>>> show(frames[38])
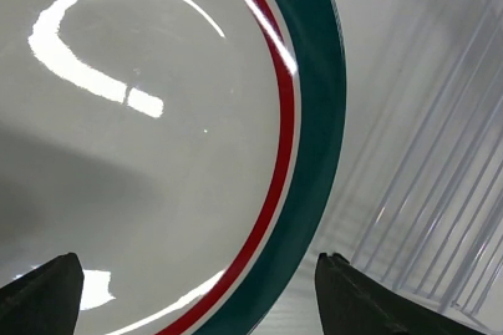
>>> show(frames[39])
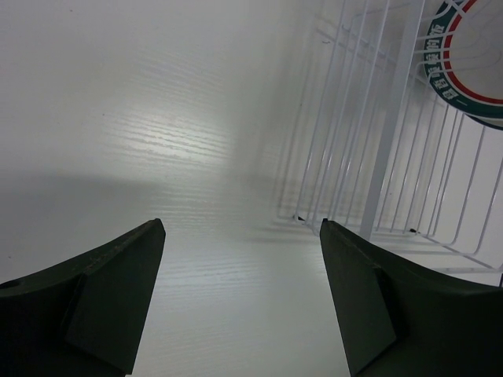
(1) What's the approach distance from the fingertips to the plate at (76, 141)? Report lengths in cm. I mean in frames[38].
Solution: Roughly 3.6 centimeters ahead of the tips.
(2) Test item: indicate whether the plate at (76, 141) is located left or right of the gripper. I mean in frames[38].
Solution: Left.
